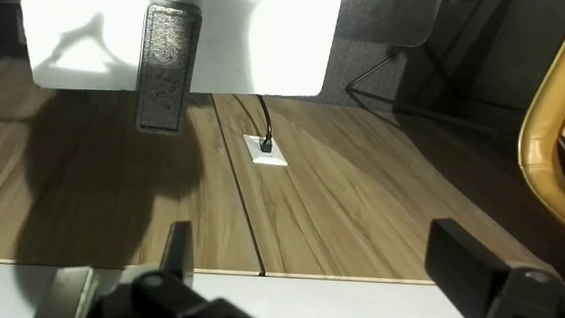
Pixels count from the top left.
<question>narrower than 9 cm, the dark eraser-like block? (yes/no)</question>
<answer>Yes</answer>
<question>What's your best estimate of how long the dark eraser-like block is? [centimeters]</question>
<answer>12.6</answer>
<question>depth of the dark eraser-like block
[centimeters]</question>
<answer>42.0</answer>
<question>Hey, which is nearer the camera, the white board or the plugged wall socket?</question>
<answer>white board</answer>
<question>What's the length of the vector from the dark eraser-like block at column 169, row 66 to the white board at column 291, row 55? [centimeters]</question>
<answer>12.7</answer>
